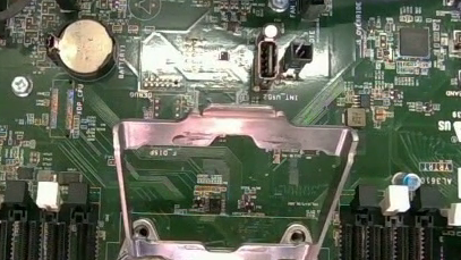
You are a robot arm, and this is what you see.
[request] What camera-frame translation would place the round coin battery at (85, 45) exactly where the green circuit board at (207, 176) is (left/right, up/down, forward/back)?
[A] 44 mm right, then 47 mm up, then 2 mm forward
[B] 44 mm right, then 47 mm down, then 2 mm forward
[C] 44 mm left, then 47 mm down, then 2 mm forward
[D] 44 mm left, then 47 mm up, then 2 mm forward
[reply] B
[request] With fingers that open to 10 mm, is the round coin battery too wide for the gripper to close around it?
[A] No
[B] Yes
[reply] B
